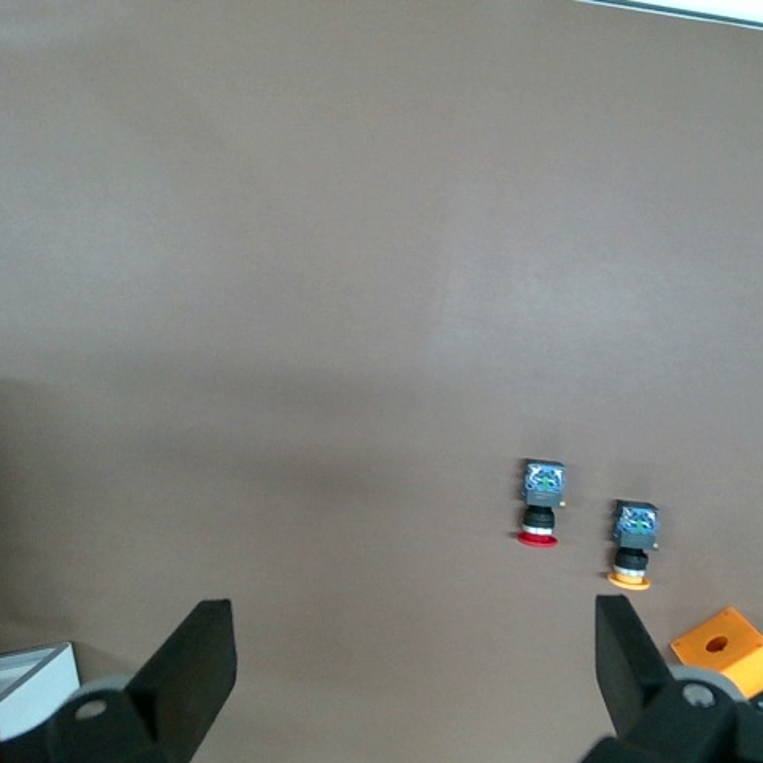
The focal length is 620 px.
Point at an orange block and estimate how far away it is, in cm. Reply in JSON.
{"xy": [725, 644], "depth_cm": 56.3}
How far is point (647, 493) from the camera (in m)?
0.588
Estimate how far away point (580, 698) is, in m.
0.605
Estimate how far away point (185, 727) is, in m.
0.123
